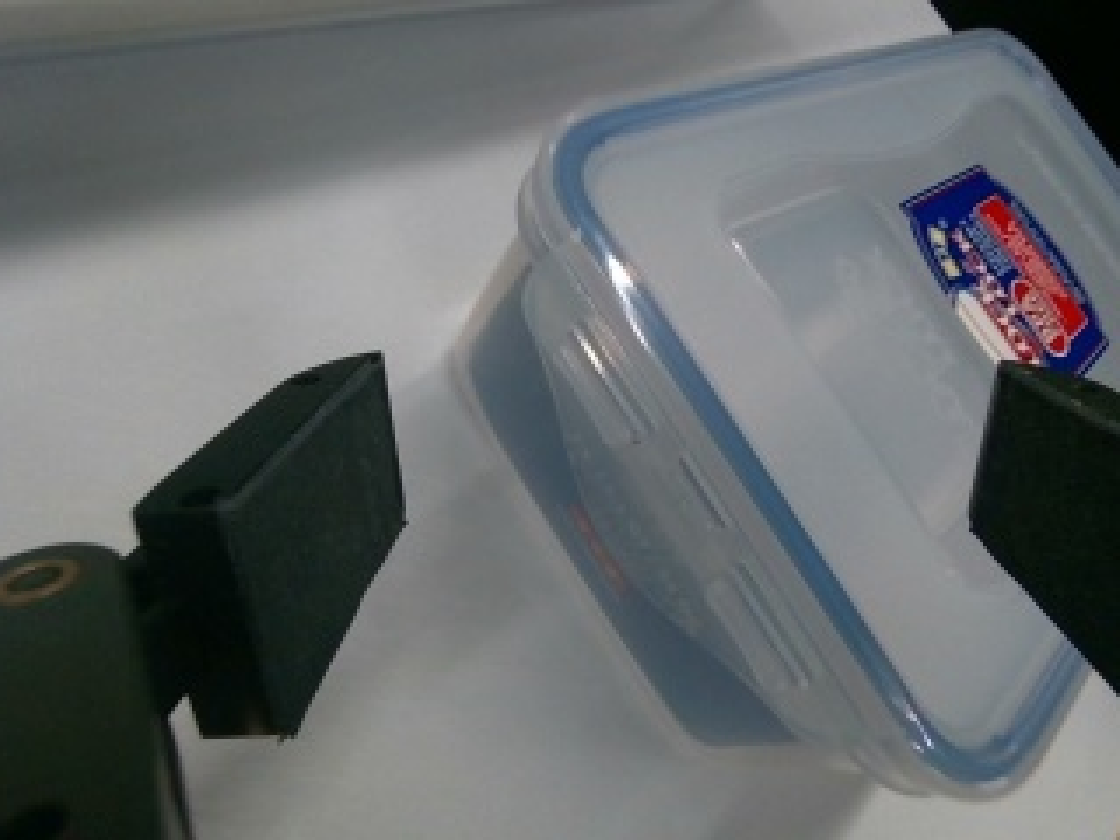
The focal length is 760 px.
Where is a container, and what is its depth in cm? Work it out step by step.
Position in the image: (824, 232)
Opposite edges: (651, 99), (1074, 691)
Apparent span = sqrt((1074 - 651)^2 + (691 - 99)^2) = 728 px
Real span: about 12.3 cm
Distance = focal length * real span / apparent span = 760 * 12.3 / 728 = 12.8 cm
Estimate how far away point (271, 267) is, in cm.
16.0
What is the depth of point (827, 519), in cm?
11.4
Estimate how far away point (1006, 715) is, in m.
0.12
